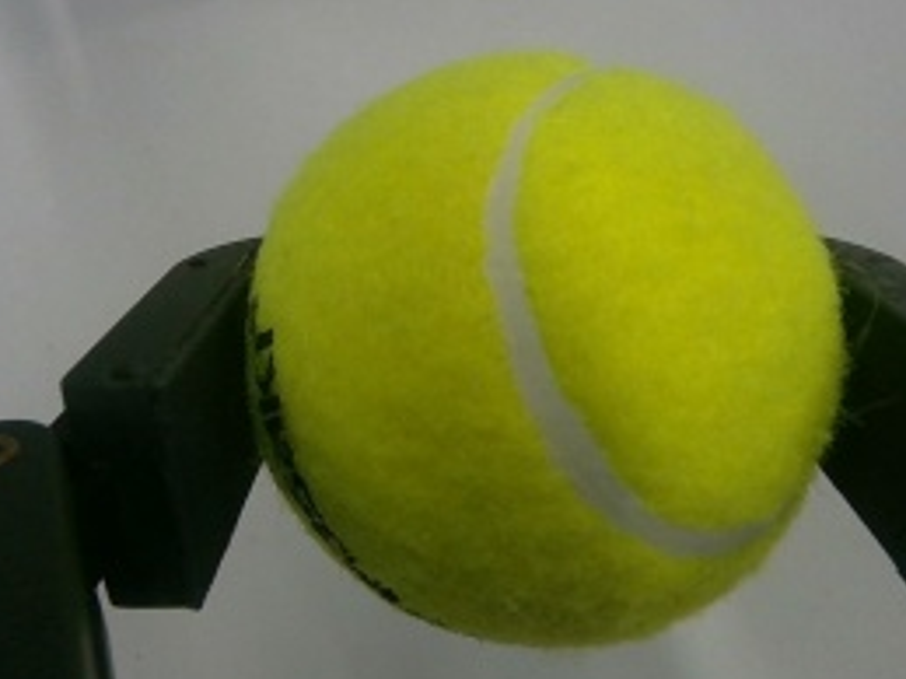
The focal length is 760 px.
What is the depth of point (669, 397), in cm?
6.6
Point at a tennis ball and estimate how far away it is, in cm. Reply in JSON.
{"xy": [543, 320], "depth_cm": 6.5}
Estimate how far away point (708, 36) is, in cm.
21.7
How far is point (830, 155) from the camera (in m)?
0.204
